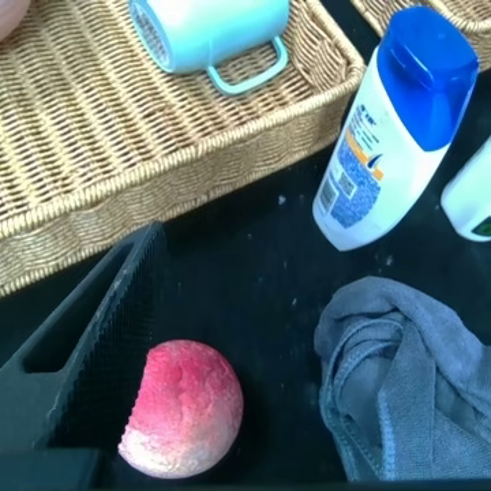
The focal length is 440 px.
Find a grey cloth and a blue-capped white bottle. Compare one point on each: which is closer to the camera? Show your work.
Grey cloth: pixel (418, 393), depth ≈ 22.1 cm
Blue-capped white bottle: pixel (420, 77), depth ≈ 18.2 cm
Depths: 18.2 < 22.1
Closer: blue-capped white bottle
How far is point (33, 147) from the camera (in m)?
0.302
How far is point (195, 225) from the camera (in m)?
0.308
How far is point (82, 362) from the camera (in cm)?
7.4
